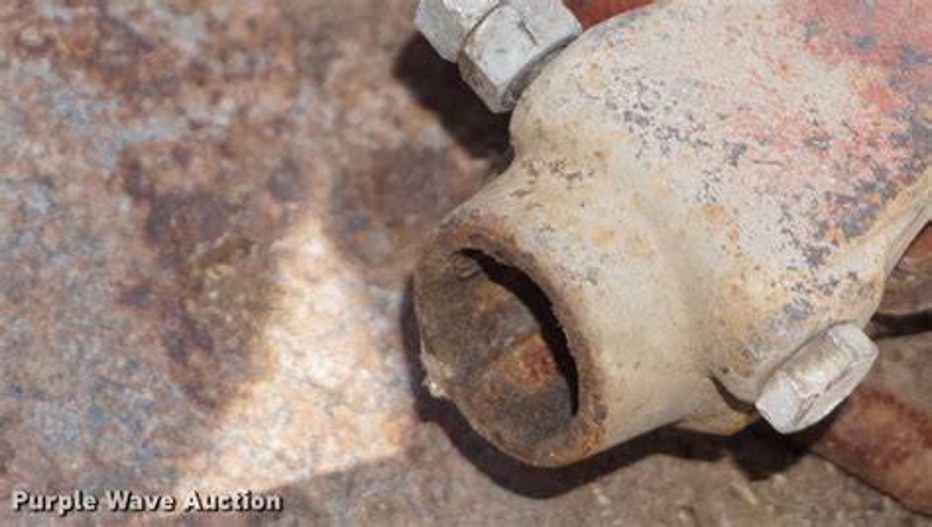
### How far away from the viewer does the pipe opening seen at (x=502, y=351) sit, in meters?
0.411 meters

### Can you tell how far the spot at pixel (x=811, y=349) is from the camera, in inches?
14.8 inches

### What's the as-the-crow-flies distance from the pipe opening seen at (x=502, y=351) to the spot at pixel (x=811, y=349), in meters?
0.059 meters

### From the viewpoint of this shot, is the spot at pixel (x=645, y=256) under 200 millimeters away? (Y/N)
N

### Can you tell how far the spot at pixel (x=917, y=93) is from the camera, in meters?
0.390 meters

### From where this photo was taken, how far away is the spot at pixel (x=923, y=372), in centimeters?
45.5 centimeters

